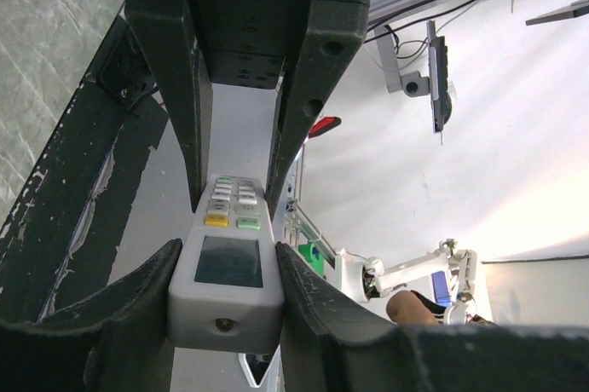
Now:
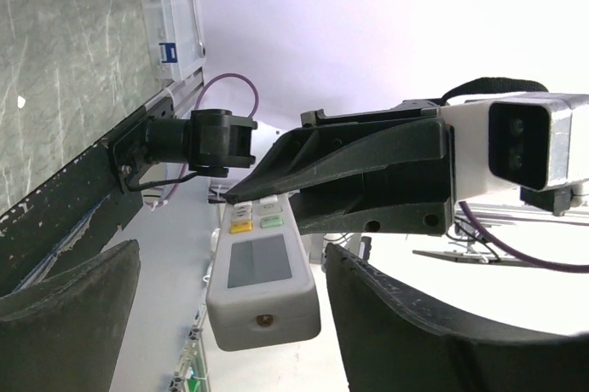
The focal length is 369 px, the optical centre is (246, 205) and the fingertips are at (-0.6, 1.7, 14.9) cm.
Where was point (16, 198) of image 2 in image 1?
[27, 171]
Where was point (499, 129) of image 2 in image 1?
out of view
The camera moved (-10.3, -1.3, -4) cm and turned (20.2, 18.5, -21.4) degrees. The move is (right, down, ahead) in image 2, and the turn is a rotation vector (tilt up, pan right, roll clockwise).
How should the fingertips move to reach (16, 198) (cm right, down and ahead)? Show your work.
Match in image 1: (27, 171)
Lens distortion: small
Without the rotation = (27, 171) rotated by (-20.2, -18.5, 21.4) degrees = (-161, 182)
Shift in x = -161 - 16 = -177 px
Pixels from centre = -161 - 246 = -407 px
Depth = (focal length * move right - pixels from centre * move ahead) / shift = (369 * (-10.3) - (-407) * (-4)) / (-177) = (-3800.7 - 1628) / (-177) = -5428.7 / (-177) = 30.7 cm
Right of the camera ~ -19.3 cm
Down from the camera ~ -0.6 cm
Offset = (right, down, depth) - fingertips = (-19.3, -0.6, 30.7) - (-0.6, 1.7, 14.9) = (-18.7, -2.3, 15.8) cm
If I closed now, would that point be between the fingertips? no
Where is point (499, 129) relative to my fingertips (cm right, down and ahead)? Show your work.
Match in image 1: out of view, so can't triangulate
Depth by eye ~ 19.3 cm
Right of the camera ~ 13.4 cm
Down from the camera ~ -4.1 cm
Offset = (right, down, depth) - fingertips = (13.4, -4.1, 19.3) - (-0.6, 1.7, 14.9) = (14.0, -5.8, 4.4) cm
If I closed now, would that point be between the fingertips? no
